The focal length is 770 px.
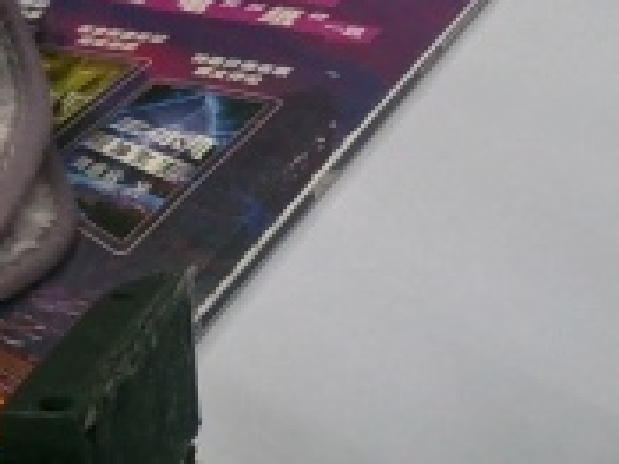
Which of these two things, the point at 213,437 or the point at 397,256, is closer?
the point at 213,437

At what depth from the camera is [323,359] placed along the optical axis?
0.158m

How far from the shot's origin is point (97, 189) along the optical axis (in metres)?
0.194

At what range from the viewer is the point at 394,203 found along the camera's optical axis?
192 millimetres

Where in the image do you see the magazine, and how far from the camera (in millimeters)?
(267, 37), 242 millimeters

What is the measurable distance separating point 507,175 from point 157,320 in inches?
5.14

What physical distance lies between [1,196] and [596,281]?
5.15 inches

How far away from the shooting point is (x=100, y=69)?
0.235 m

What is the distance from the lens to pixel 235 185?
192mm

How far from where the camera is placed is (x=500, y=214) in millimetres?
188

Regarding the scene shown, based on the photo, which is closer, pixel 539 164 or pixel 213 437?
pixel 213 437

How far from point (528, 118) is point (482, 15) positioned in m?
0.058

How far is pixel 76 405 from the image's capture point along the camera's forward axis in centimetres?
7.1

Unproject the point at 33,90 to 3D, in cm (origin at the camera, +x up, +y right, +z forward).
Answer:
(3.3, -6.4, 18.8)

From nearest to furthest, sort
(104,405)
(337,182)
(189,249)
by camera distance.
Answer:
(104,405)
(189,249)
(337,182)

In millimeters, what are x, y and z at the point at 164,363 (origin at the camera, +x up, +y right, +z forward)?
(-15, -17, 90)

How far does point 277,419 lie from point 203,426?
0.014 m

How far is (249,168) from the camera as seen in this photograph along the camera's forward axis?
197 mm
